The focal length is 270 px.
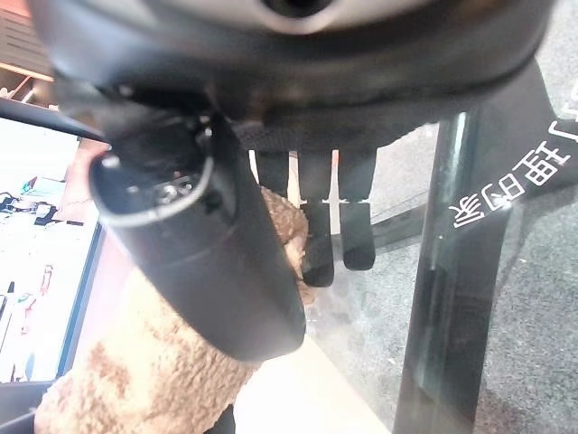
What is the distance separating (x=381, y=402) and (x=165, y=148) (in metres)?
0.310

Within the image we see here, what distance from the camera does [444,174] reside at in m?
0.251

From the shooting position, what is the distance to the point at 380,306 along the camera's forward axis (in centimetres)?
28.6

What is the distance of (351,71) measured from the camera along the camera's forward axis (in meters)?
0.046

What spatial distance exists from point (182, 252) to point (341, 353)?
30.7cm

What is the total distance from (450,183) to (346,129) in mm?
224

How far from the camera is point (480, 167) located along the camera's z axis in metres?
0.224

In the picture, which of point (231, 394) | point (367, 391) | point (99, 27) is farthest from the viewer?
point (367, 391)

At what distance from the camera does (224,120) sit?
0.057 metres

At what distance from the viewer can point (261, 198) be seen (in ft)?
0.213

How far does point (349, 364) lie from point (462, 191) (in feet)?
0.700

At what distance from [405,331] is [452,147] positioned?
0.587ft

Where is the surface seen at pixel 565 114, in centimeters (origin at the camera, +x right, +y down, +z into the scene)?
(18.1, -7.3, 17.5)

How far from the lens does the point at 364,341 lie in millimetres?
295

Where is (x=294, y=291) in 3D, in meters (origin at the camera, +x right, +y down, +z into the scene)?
(0.002, 0.020, 0.082)

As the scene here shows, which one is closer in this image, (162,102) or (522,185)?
(162,102)

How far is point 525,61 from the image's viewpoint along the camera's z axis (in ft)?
0.161

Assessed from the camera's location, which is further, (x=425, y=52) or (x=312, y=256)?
(x=312, y=256)

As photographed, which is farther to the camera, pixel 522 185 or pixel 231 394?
pixel 522 185

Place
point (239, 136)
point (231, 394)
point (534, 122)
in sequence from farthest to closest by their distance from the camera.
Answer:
1. point (534, 122)
2. point (231, 394)
3. point (239, 136)

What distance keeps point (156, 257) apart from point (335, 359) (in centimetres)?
31.6

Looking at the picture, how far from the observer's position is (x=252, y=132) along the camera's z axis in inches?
2.63

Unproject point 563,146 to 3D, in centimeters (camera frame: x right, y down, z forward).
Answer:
(17.7, -5.2, 17.3)
